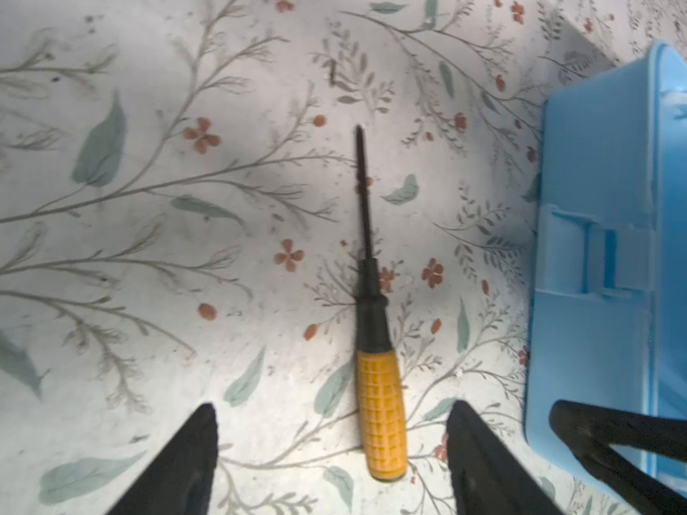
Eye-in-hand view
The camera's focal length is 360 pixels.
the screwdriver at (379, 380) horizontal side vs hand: right
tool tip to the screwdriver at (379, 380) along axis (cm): 6
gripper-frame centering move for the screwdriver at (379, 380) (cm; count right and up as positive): [2, -5]
